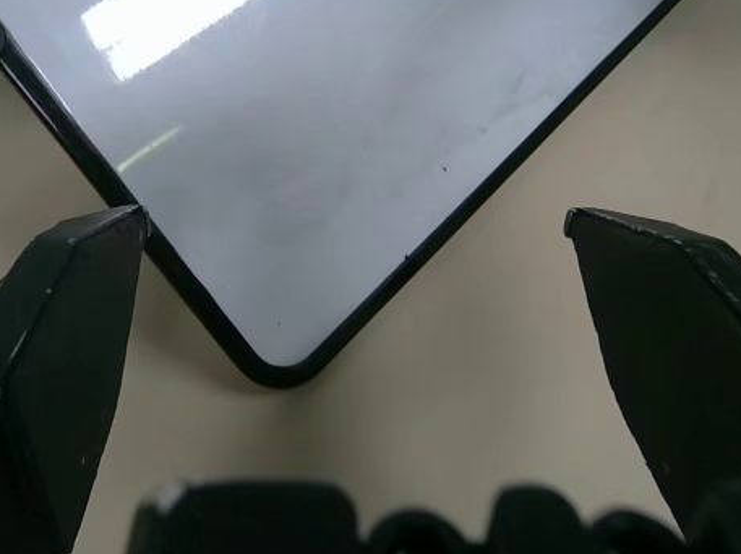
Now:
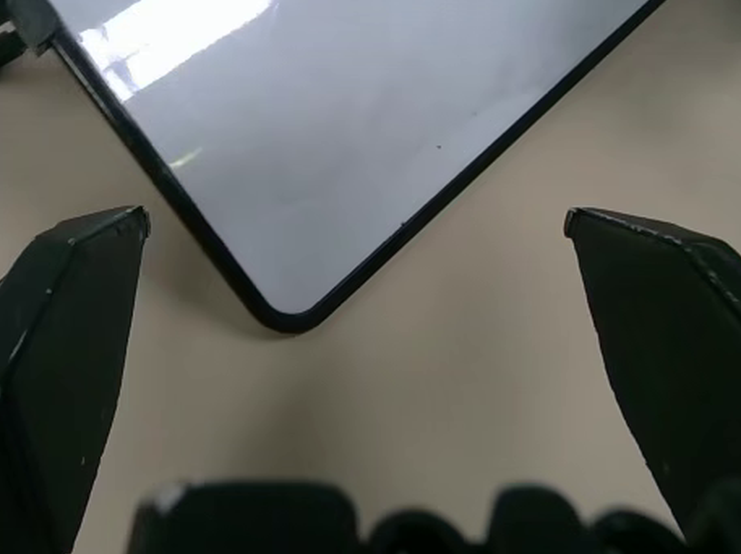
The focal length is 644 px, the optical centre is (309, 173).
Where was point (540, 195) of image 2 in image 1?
[558, 219]
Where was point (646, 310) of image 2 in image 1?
on the gripper
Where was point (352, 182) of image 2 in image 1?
[350, 212]
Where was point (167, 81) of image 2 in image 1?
[136, 104]
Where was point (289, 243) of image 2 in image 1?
[280, 285]
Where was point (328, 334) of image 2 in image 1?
[326, 387]
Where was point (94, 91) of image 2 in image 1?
[50, 118]
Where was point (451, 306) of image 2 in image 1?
[464, 352]
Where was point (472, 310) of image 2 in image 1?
[487, 355]
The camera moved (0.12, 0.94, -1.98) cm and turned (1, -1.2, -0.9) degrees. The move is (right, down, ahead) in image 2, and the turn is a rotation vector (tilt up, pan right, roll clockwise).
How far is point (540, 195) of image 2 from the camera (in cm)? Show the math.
Same point in image 1: (558, 219)
Lens distortion: small
With the camera's turn undone = (558, 219) rotated by (-1, 1.2, 0.9) degrees = (573, 235)
Disparity in y = 235 - 195 = 40 px
Pixels from centre = 235 - 173 = 62 px
Depth = (focal length * move down - pixels from centre * move ahead) / disparity = (644 * 0.94 - 62 * (-1.98)) / 40 = (605.36 - (-122.76)) / 40 = 728.12 / 40 = 18.2 cm
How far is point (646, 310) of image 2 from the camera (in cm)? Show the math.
Same point in image 1: it moves with the camera, so can't triangulate
Depth ~ 8.2 cm
